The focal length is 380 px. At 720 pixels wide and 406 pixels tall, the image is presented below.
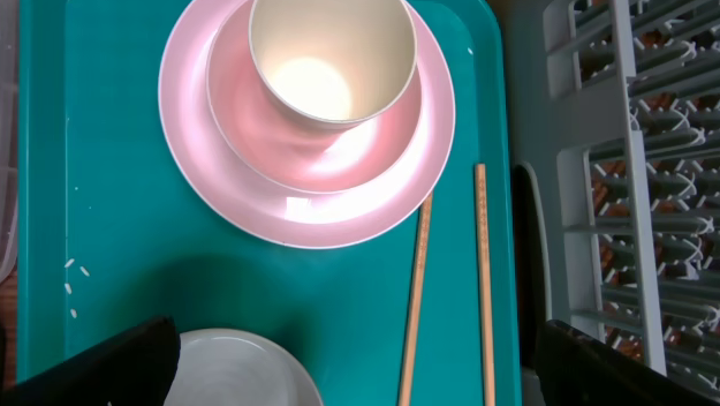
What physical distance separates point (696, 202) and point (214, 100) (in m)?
0.381

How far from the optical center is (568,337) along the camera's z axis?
0.272ft

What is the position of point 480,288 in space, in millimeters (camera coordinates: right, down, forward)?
(90, 64, 278)

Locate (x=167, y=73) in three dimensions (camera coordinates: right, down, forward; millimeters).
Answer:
(-111, -75, 215)

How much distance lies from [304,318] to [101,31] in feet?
0.713

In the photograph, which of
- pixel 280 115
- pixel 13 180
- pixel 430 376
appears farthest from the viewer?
pixel 430 376

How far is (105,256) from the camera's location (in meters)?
0.219

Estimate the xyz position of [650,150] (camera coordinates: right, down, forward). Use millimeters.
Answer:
(238, -43, 303)

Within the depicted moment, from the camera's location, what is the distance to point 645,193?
0.193 metres

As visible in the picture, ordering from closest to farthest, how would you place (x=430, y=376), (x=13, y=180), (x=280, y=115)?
(x=280, y=115) < (x=13, y=180) < (x=430, y=376)

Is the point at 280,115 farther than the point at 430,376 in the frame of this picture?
No

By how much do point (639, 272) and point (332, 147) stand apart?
7.33 inches

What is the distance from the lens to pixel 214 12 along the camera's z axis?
224 mm

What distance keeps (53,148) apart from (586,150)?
0.316m

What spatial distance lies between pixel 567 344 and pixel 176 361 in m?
0.094

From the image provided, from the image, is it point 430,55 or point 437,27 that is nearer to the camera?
point 430,55

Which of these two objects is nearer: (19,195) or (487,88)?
(19,195)

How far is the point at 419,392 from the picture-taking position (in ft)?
0.858

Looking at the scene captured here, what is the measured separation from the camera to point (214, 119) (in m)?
0.200

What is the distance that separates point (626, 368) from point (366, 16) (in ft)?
0.527

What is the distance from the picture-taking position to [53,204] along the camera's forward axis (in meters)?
0.210

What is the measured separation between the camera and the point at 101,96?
22.3 cm

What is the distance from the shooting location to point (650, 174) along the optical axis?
0.308 metres
